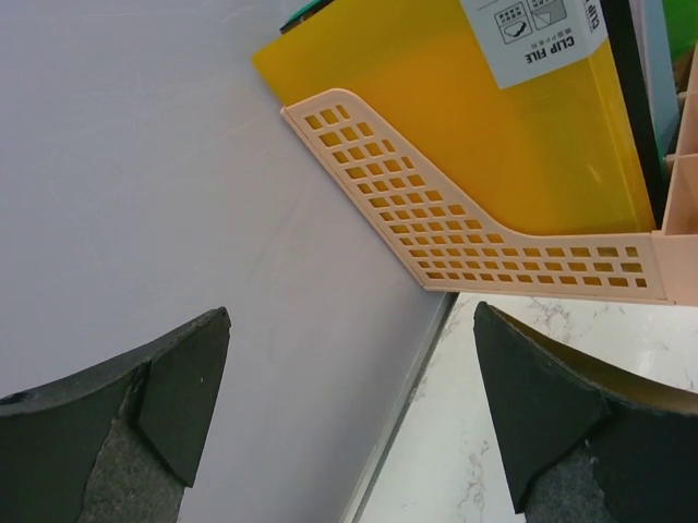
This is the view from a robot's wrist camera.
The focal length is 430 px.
[INFO] lens-to-surface at column 634, row 149 distance: 28.6 cm
[INFO] the surface at column 166, row 421 depth estimate: 9.9 cm
[INFO] more distant: the surface at column 381, row 154 or the surface at column 4, row 195: The surface at column 381, row 154
[INFO] the surface at column 593, row 227 depth (from camera): 33.5 cm
[INFO] the surface at column 166, row 380 distance from lens: 9.9 cm
[INFO] the surface at column 16, row 259 depth (from camera): 26.0 cm
